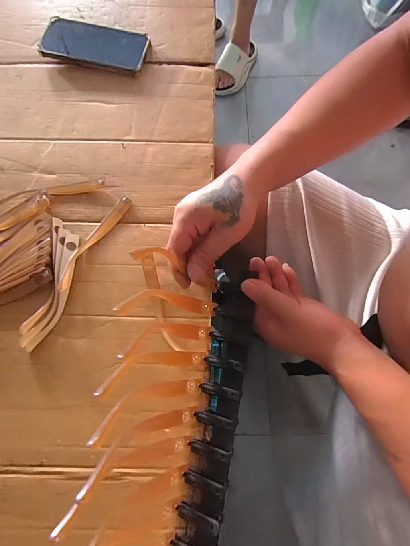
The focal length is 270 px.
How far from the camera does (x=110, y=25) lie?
44.0 cm

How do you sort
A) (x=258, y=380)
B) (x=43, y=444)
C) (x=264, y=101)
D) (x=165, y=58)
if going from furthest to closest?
(x=264, y=101), (x=258, y=380), (x=165, y=58), (x=43, y=444)

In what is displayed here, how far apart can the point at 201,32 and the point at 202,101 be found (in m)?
0.14

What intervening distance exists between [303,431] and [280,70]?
4.146 feet

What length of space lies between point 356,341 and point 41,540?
13.83 inches

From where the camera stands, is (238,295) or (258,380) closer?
(238,295)

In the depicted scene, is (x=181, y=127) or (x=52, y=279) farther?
(x=181, y=127)

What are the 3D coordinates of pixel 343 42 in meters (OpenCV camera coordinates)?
(0.558, -0.925, 1.076)

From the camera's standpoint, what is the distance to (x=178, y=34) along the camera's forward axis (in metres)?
0.44

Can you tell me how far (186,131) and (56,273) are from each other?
26.3cm

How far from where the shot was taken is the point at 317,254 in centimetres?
36.1

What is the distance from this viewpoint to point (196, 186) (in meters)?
0.36

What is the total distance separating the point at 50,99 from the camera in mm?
401

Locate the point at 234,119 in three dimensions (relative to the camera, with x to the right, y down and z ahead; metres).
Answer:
(0.107, -0.550, 0.960)

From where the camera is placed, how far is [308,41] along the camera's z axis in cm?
104.6

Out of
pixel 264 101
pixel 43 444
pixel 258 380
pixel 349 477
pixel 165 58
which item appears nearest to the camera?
pixel 43 444

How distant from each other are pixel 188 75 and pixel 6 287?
0.40 meters

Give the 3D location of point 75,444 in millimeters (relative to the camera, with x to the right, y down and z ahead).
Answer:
(-134, 176, 276)

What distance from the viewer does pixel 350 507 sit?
300mm

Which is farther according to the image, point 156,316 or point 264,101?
point 264,101

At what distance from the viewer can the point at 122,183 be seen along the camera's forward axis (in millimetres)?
363

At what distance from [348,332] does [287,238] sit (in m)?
0.16

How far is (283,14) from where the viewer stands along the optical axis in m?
1.36
